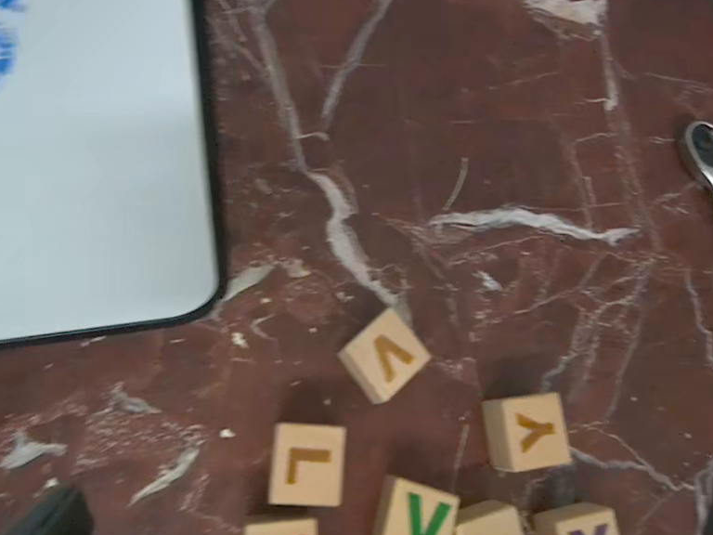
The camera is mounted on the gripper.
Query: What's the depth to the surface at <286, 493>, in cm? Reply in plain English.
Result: Estimated at 28.9 cm.
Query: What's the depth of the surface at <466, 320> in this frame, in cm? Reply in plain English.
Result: It's roughly 34.7 cm from the lens.
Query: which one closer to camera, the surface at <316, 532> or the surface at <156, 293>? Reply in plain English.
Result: The surface at <156, 293> is closest.
